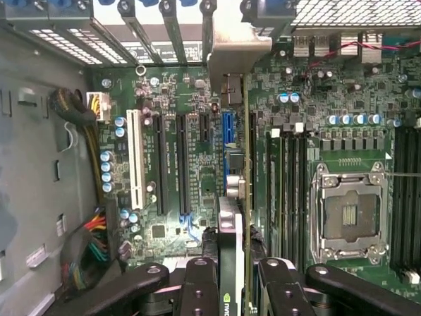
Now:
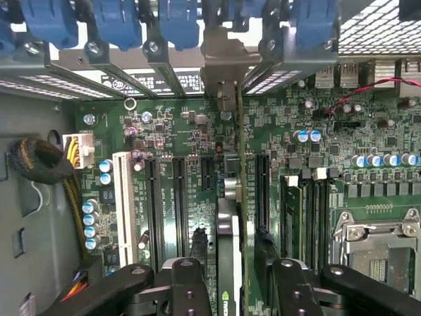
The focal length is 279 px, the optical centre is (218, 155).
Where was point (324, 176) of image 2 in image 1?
[301, 130]
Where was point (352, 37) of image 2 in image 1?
[316, 8]
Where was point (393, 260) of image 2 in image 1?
[362, 205]
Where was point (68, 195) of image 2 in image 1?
[88, 145]
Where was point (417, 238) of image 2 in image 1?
[381, 186]
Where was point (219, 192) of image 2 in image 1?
[215, 146]
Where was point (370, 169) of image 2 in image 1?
[342, 128]
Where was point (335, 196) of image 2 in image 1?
[312, 150]
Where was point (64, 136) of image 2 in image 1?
[87, 93]
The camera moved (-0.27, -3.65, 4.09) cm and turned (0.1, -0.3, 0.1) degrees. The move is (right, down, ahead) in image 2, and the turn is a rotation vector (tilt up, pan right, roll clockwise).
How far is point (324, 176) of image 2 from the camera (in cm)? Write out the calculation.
Match in image 1: (301, 130)
Lens distortion: small
Without the rotation = (301, 130) rotated by (-0.1, 0.3, -0.1) degrees = (303, 130)
Parallax in y = 130 - 176 = -46 px
Pixels from centre = 130 - 155 = -25 px
Depth = (focal length * move down - pixels from centre * move ahead) / parallax = (279 * (-3.65) - (-25) * 4.09) / (-46) = (-1018.35 - (-102.25)) / (-46) = -916.1 / (-46) = 19.9 cm
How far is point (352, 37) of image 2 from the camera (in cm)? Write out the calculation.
Match in image 1: (316, 8)
Lens distortion: small
Without the rotation = (316, 8) rotated by (-0.1, 0.3, -0.1) degrees = (317, 8)
Parallax in x = 317 - 352 = -35 px
Pixels from centre = 317 - 218 = 99 px
Depth = (focal length * move right - pixels from centre * move ahead) / parallax = (279 * (-0.27) - 99 * 4.09) / (-35) = (-75.33 - 404.91) / (-35) = -480.24 / (-35) = 13.7 cm
